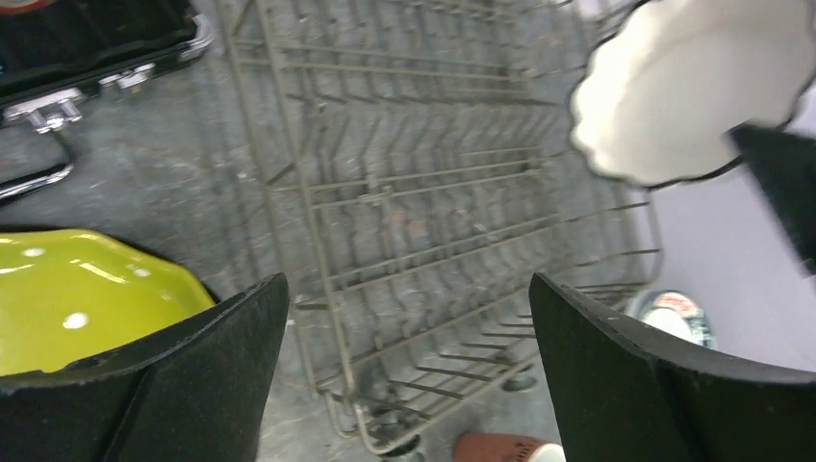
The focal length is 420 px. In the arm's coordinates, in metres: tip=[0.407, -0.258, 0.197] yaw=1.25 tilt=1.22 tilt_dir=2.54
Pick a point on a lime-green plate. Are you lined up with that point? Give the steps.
Lime-green plate: at (91, 294)
Going straight down, the gripper lands at: (254, 310)
Gap right in the picture: about -0.093 m
Gap up in the picture: about 0.004 m
Picture right, in the arm's axes = (cos(yaw), sin(yaw)) = (cos(1.25), sin(1.25)) = (0.315, 0.949)
Picture up, in the arm's axes = (-sin(yaw), cos(yaw)) = (-0.949, 0.315)
Move = gap right * picture right + gap up * picture up = -0.093 * (0.315, 0.949) + 0.004 * (-0.949, 0.315) = (-0.033, -0.087) m
Target = tip + move = (0.407, -0.258) + (-0.033, -0.087) = (0.374, -0.345) m
Distance to move = sqrt((-0.033)^2 + (-0.087)^2) = 0.093 m
Lined up (within 0.02 m)? 0.093 >= 0.02, so no
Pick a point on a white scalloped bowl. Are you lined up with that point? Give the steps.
White scalloped bowl: at (703, 66)
Going straight down, the gripper lands at: (254, 310)
Gap right in the picture: about 0.173 m
Gap up in the picture: about 0.135 m
Picture right, in the arm's axes = (cos(yaw), sin(yaw)) = (cos(1.25), sin(1.25)) = (0.315, 0.949)
Picture up, in the arm's axes = (-sin(yaw), cos(yaw)) = (-0.949, 0.315)
Move = gap right * picture right + gap up * picture up = 0.173 * (0.315, 0.949) + 0.135 * (-0.949, 0.315) = (-0.074, 0.207) m
Target = tip + move = (0.407, -0.258) + (-0.074, 0.207) = (0.333, -0.051) m
Distance to move = sqrt((-0.074)^2 + 0.207^2) = 0.220 m
Lined up (within 0.02 m)? 0.220 >= 0.02, so no
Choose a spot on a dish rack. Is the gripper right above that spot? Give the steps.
Dish rack: at (434, 197)
Going straight down, the gripper lands at: (254, 310)
Gap right in the picture: about 0.160 m
Gap up in the picture: about 0.114 m
Picture right, in the arm's axes = (cos(yaw), sin(yaw)) = (cos(1.25), sin(1.25)) = (0.315, 0.949)
Picture up, in the arm's axes = (-sin(yaw), cos(yaw)) = (-0.949, 0.315)
Move = gap right * picture right + gap up * picture up = 0.160 * (0.315, 0.949) + 0.114 * (-0.949, 0.315) = (-0.058, 0.188) m
Target = tip + move = (0.407, -0.258) + (-0.058, 0.188) = (0.349, -0.070) m
Distance to move = sqrt((-0.058)^2 + 0.188^2) = 0.197 m
Lined up (within 0.02 m)? 0.197 >= 0.02, so no
